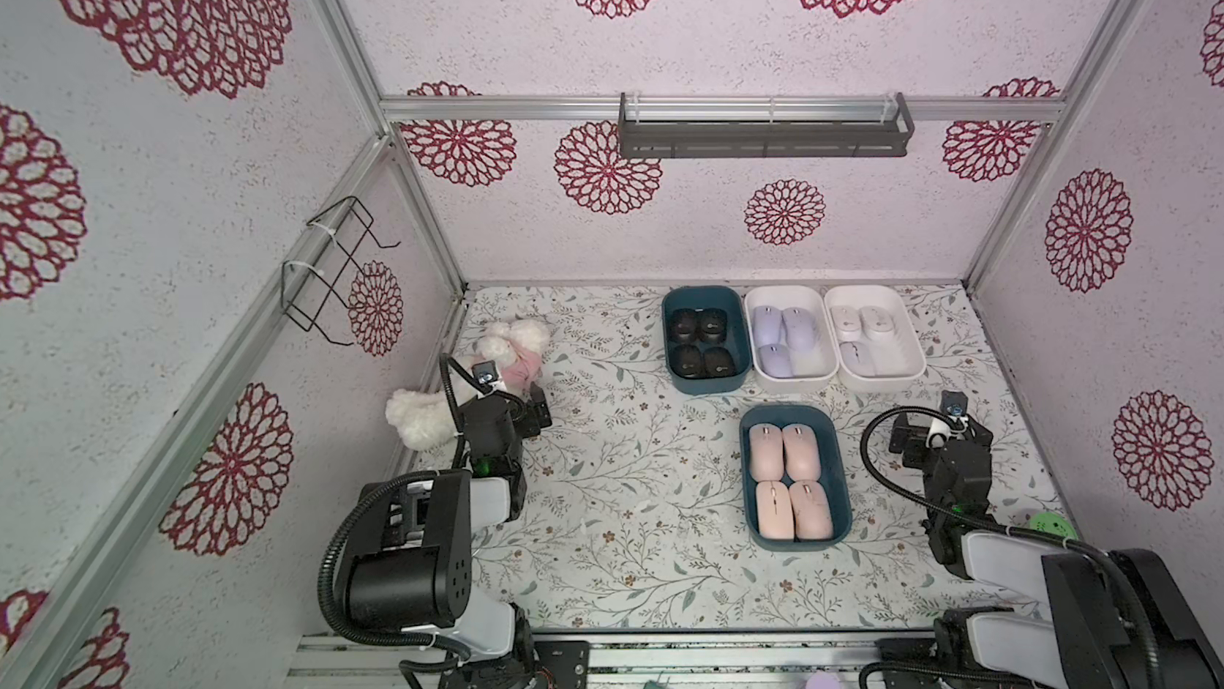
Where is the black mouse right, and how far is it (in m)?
(680, 323), 1.132 m
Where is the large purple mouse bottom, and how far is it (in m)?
(802, 326), 1.123 m
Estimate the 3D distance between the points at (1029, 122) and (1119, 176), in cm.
19.3
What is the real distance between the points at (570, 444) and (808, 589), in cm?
46.6
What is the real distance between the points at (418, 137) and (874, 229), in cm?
92.5
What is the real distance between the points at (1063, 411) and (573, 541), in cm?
90.1
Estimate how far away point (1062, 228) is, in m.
0.995
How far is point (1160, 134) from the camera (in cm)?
78.8
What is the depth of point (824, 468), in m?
0.939
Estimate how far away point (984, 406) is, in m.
1.034
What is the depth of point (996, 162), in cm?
105.8
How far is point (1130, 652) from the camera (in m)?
0.434
